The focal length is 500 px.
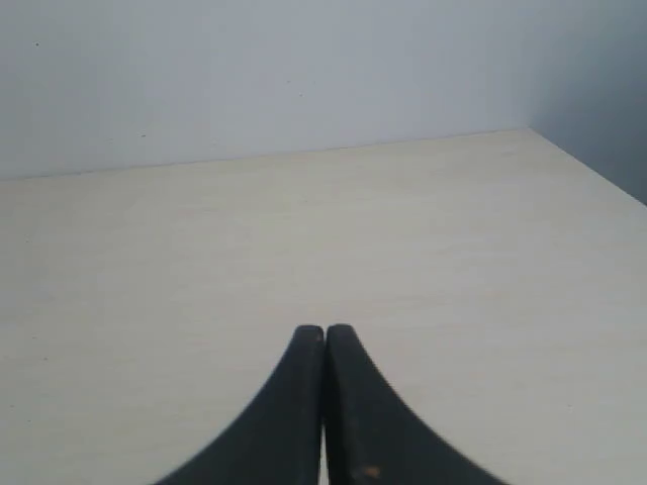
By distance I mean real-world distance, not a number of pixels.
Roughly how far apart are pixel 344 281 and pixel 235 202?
0.188 meters

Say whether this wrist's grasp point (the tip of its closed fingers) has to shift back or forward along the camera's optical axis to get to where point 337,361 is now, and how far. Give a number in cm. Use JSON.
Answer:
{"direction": "back", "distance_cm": 2.3}

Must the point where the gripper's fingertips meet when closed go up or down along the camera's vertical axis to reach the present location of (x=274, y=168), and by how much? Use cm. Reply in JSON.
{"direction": "up", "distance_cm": 10.5}

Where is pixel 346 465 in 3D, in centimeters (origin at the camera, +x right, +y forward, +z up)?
(0.3, 6.9, -3.3)

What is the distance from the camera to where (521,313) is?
38.7cm

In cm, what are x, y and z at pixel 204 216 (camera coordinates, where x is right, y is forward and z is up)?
(-12.6, 53.6, 0.8)

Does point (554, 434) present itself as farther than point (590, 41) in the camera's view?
No

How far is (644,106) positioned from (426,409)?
0.617 meters

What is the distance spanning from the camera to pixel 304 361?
96 mm

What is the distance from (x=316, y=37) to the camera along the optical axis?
594mm

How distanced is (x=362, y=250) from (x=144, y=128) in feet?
1.111

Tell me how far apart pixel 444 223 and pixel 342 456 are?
44.5 centimetres

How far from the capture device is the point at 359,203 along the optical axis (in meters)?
0.545

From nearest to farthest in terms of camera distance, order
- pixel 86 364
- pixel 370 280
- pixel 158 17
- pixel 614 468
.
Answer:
pixel 614 468 → pixel 86 364 → pixel 370 280 → pixel 158 17

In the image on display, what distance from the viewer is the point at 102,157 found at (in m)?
0.642

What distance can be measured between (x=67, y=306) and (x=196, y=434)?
185mm

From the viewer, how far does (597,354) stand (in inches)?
13.77

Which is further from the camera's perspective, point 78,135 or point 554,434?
point 78,135

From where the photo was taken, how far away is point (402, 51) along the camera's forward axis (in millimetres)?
616

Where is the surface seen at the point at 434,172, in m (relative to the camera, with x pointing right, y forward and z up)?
(0.135, 0.600, 0.063)

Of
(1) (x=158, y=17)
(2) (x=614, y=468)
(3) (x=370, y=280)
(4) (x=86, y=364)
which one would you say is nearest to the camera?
(2) (x=614, y=468)

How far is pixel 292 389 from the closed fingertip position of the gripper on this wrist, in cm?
3.5

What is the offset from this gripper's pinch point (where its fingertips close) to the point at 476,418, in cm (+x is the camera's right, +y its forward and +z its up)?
(9.4, 19.1, -8.7)

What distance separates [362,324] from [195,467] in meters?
0.328

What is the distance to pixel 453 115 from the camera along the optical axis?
0.674 metres

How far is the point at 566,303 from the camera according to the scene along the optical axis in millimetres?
395

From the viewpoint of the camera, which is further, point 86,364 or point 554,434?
point 86,364
